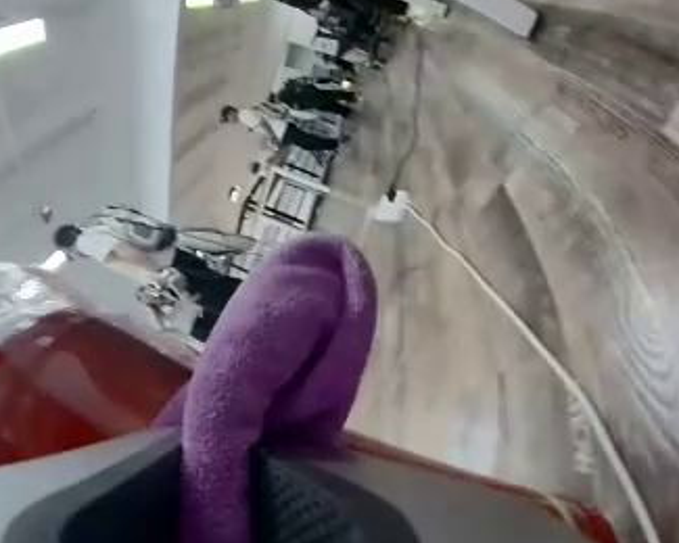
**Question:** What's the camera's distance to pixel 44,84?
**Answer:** Approx. 2.12 metres

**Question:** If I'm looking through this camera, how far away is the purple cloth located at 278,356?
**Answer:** Approx. 0.09 metres

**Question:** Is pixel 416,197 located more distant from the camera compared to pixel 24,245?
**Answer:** No

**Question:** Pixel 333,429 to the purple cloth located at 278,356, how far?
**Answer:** Approx. 0.03 metres

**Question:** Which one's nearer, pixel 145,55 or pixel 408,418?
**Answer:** Pixel 408,418

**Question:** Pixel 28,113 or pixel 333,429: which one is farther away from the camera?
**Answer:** Pixel 28,113

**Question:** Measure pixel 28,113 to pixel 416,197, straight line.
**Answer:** Approx. 3.87 metres

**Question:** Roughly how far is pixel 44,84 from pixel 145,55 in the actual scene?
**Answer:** Approx. 1.19 metres

